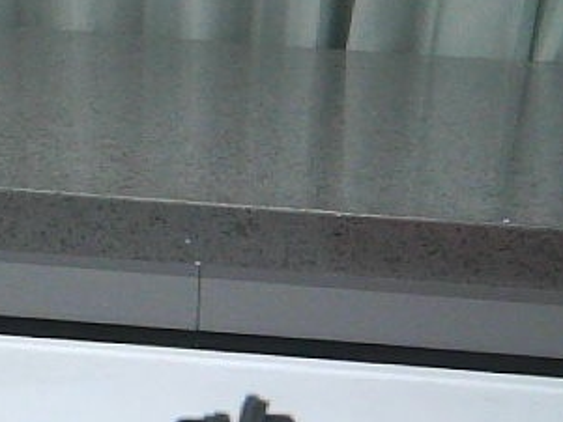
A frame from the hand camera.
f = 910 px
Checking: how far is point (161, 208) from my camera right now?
About 53.8cm

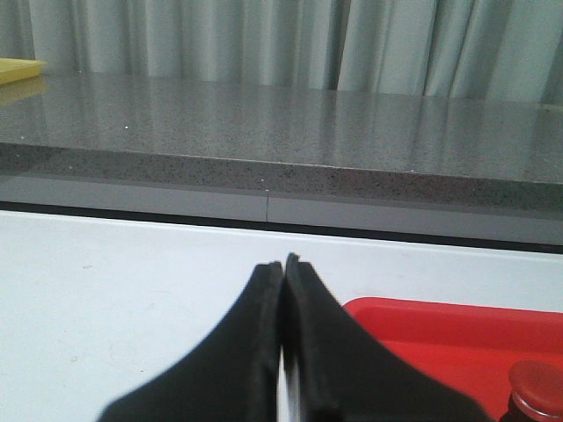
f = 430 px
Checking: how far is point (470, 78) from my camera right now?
About 109.0cm

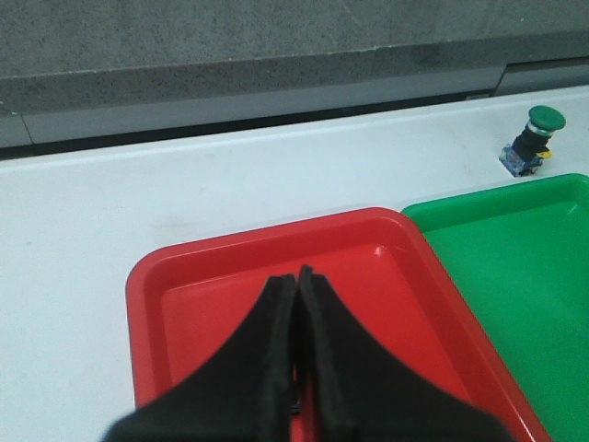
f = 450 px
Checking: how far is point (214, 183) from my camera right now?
About 48.3cm

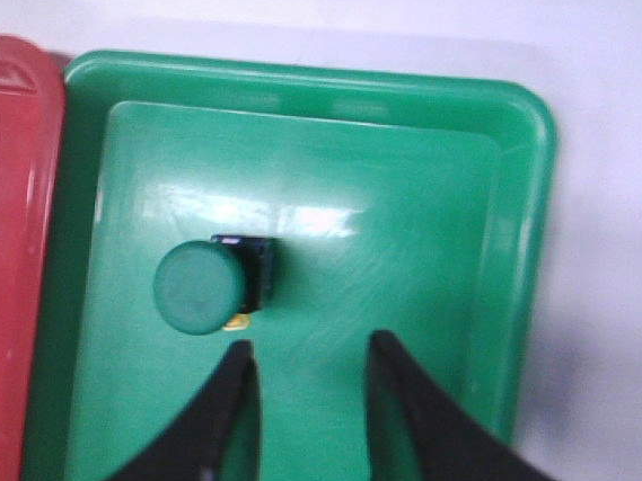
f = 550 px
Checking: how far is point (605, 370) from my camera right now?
About 27.8cm

